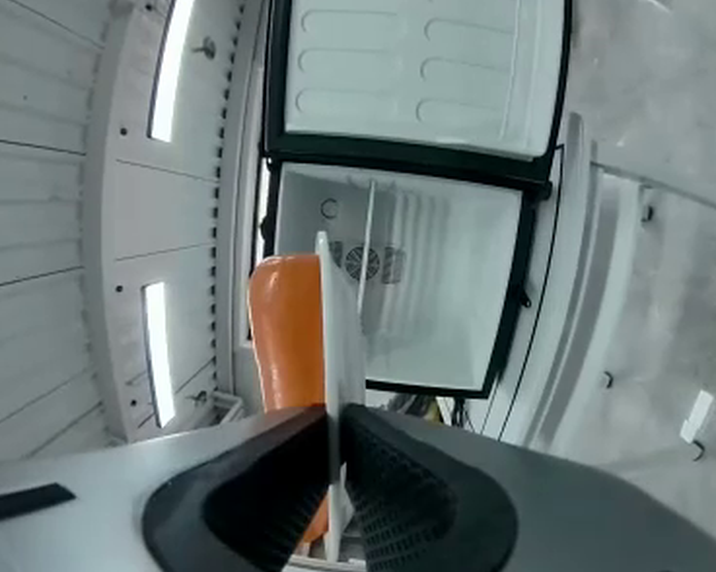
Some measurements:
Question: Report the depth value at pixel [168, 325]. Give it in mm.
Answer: 2388

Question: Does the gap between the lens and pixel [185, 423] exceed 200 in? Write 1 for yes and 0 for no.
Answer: 0

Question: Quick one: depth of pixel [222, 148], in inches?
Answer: 112.0

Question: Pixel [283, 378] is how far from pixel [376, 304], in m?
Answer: 0.576

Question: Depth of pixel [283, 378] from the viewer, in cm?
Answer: 12.5

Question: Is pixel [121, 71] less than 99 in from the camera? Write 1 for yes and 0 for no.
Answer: 1

